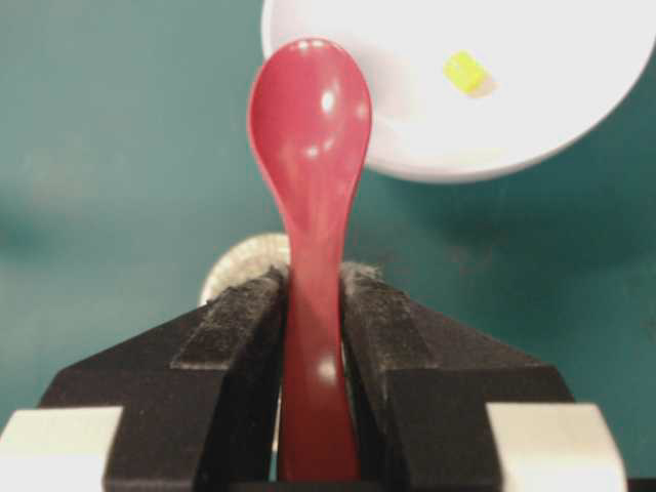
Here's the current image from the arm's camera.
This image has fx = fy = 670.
> Say how far the bowl at <513, 92> is from the block at <463, 70>. Give it in centimetres. Answer in JSON.
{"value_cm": 2.5}
> Please tell me the depth of the bowl at <513, 92> as seen from the camera. Give it in centimetres. Answer in JSON.
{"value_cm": 30.4}
> At what distance from the camera does the block at <463, 70> appear, in centimetres? Answer in JSON.
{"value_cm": 30.0}
> Could you work out the distance between point <420, 154> and point <179, 81>, in centimetres? Answer in JSON.
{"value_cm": 14.6}
